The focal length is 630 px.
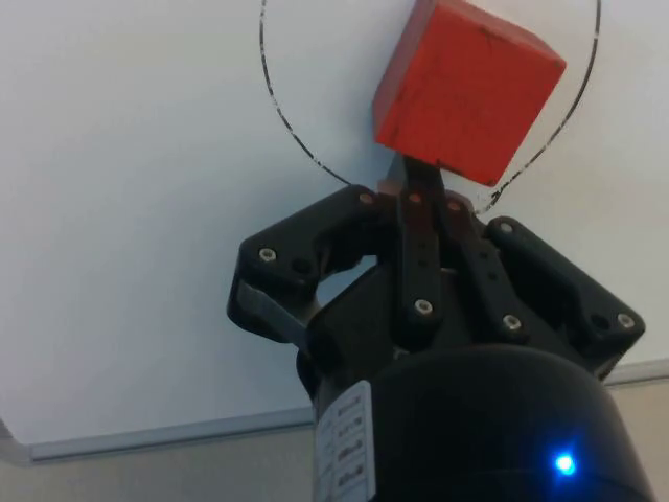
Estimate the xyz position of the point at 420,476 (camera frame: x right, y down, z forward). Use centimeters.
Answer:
(1.3, 3.3, 9.8)

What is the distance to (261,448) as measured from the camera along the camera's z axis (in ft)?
1.278

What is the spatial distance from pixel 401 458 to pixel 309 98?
198mm

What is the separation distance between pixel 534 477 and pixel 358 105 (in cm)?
20.3

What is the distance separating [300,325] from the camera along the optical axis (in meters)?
0.150

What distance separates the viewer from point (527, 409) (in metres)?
0.108

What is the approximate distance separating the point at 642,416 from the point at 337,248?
0.273m

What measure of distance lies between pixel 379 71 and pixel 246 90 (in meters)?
0.057

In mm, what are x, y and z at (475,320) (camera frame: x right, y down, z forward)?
(31, 13, 143)

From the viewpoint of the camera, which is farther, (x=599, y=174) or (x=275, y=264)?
(x=599, y=174)

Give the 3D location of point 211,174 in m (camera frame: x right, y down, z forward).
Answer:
(-0.057, -0.040, 0.291)

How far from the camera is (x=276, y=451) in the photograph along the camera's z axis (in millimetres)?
391

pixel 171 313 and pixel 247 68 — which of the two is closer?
pixel 247 68

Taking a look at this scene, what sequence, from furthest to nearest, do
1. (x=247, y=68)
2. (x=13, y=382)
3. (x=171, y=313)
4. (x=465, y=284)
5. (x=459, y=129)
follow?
(x=13, y=382) > (x=171, y=313) > (x=247, y=68) > (x=459, y=129) > (x=465, y=284)

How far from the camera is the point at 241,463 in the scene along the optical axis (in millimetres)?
397

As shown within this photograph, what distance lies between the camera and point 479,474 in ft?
0.318

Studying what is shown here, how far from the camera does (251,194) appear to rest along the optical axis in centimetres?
29.6

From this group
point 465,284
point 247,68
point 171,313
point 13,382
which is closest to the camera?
point 465,284

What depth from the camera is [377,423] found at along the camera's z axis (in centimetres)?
10.9

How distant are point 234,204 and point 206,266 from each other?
0.127 ft

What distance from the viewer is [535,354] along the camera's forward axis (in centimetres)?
12.2

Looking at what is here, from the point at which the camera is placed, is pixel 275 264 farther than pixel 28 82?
No

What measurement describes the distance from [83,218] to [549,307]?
22.3 cm
